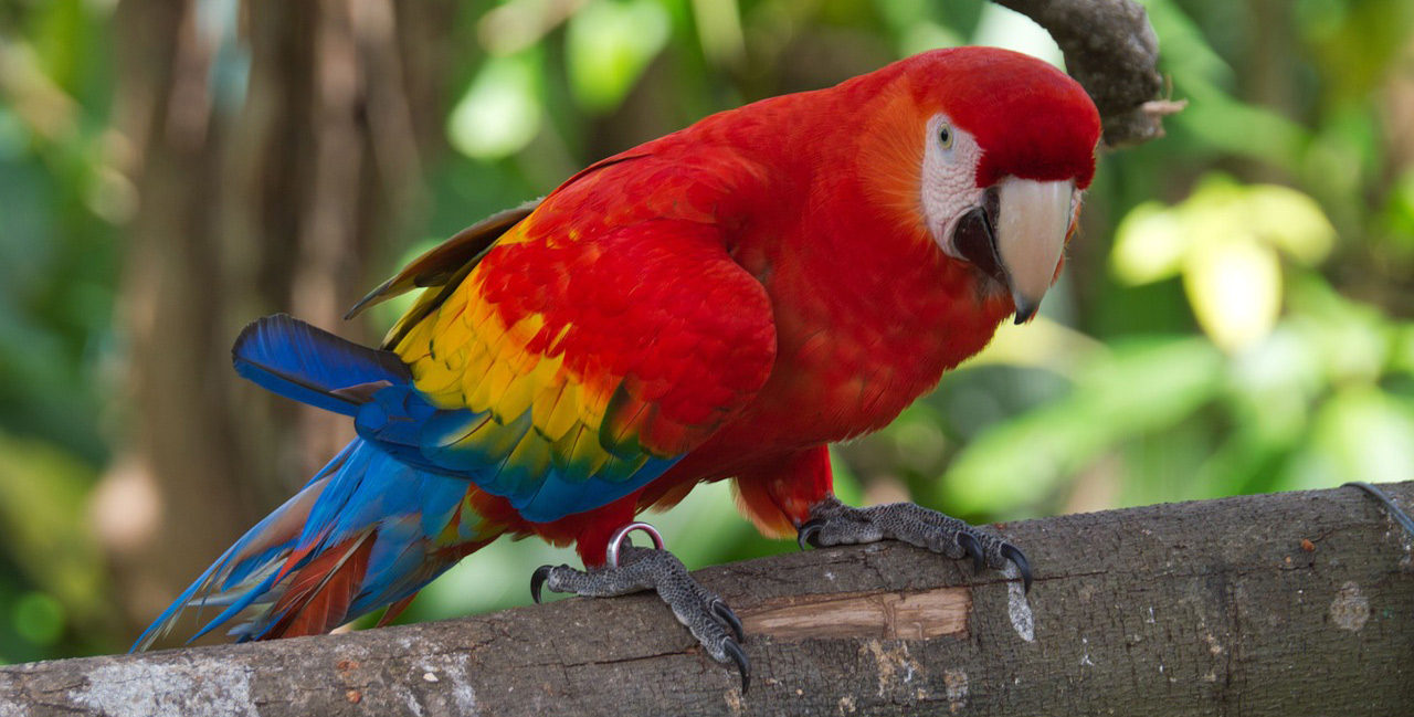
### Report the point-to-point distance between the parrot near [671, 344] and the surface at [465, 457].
10.8 cm

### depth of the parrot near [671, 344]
74.9 cm

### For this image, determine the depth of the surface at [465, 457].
80.1 cm

